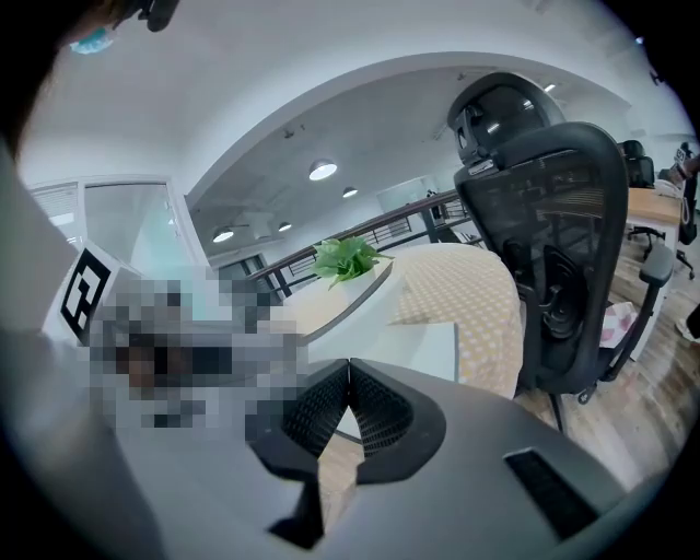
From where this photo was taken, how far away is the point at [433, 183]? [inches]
~199.6 inches
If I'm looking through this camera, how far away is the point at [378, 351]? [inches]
~10.2 inches
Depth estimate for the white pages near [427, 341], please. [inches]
~9.2 inches
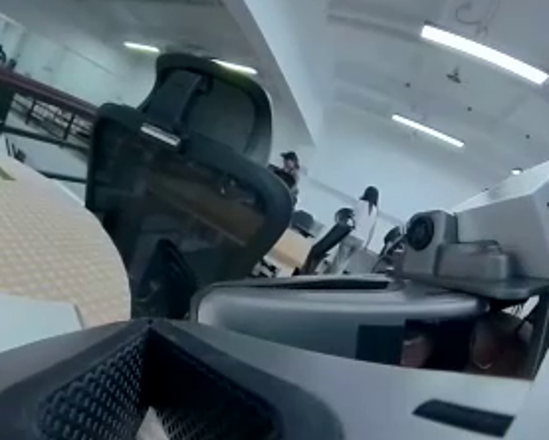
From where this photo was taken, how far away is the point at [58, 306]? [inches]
~11.2 inches
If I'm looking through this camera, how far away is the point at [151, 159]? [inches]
~22.2 inches
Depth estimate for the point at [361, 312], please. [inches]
~4.2 inches
